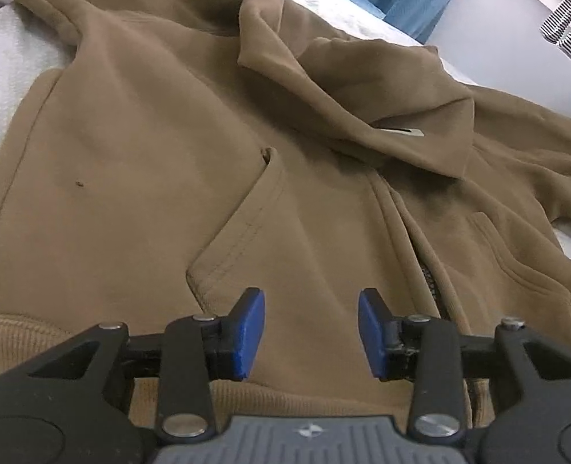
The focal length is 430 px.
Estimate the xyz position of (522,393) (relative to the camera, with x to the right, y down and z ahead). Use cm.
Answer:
(4.3, 3.1, 6.6)

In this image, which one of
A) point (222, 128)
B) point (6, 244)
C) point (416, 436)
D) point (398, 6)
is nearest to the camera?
point (416, 436)

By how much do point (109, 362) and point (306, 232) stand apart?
0.23 m

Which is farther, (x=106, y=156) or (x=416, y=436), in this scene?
(x=106, y=156)

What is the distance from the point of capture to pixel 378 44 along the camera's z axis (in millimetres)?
353

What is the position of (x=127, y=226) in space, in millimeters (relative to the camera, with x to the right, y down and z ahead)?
(-90, -3, 233)

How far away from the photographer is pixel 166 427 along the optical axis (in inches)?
2.52

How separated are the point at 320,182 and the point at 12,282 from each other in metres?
0.25

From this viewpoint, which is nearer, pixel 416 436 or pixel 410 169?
pixel 416 436

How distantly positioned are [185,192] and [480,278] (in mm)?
253

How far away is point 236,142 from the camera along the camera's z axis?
0.31m

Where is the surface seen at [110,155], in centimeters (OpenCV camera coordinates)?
(-11.2, -4.7, 25.5)

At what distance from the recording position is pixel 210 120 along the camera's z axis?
0.31 meters

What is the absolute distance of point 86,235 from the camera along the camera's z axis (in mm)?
216

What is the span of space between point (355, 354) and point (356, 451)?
199mm

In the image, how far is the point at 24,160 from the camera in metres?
0.20

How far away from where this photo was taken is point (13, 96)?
0.856 feet

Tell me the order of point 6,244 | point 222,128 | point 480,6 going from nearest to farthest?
point 6,244
point 222,128
point 480,6

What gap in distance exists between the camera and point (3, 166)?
0.630 ft

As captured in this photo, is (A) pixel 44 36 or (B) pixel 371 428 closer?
(B) pixel 371 428

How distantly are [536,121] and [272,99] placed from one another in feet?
1.49

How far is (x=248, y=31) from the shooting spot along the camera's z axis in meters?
0.37

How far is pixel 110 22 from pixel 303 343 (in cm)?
30.2
